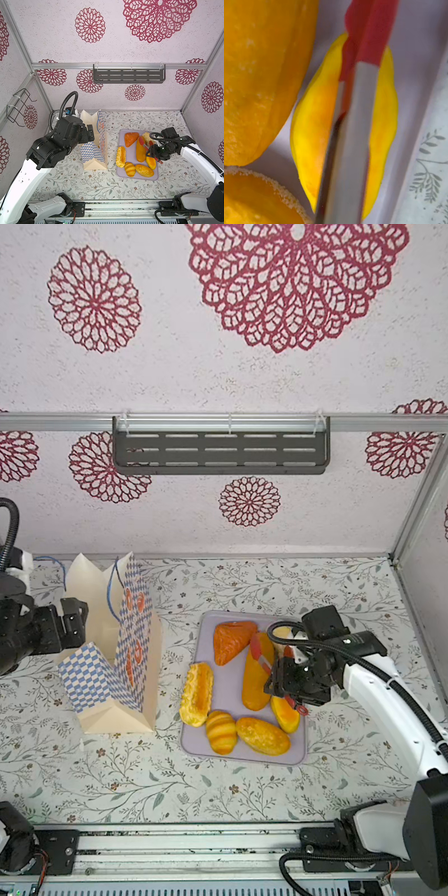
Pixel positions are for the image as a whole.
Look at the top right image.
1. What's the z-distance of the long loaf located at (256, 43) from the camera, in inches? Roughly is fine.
5 in
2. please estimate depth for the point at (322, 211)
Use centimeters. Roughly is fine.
7 cm
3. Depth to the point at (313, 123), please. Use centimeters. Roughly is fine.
16 cm
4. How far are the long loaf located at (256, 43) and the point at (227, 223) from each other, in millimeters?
121 mm
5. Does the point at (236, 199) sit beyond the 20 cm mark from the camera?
no
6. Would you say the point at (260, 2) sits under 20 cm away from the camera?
yes
